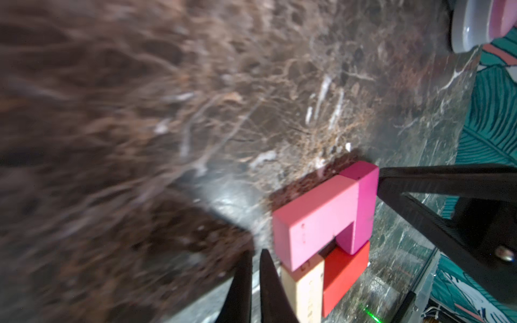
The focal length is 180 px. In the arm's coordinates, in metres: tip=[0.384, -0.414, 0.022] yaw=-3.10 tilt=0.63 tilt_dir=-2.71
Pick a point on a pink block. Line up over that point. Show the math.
Pink block: pixel (313, 221)
Where the gripper would land: (250, 255)
Gap right in the picture ≈ 0.030 m
Gap up in the picture ≈ 0.017 m
Picture right, in the arm's axes = (cos(yaw), sin(yaw)) = (cos(-3.10), sin(-3.10)) = (-0.999, -0.042)
Picture up, in the arm's axes = (-sin(yaw), cos(yaw)) = (0.042, -0.999)
Move = gap right × picture right + gap up × picture up = 0.030 × (-0.999, -0.042) + 0.017 × (0.042, -0.999) = (-0.029, -0.018) m
Target = tip + move = (0.384, -0.414) + (-0.029, -0.018) = (0.355, -0.432) m
Distance to move = √((-0.029)² + (-0.018)²) = 0.034 m
Lined up before moving (within 0.02 m)? 0.034 ≥ 0.02, so no
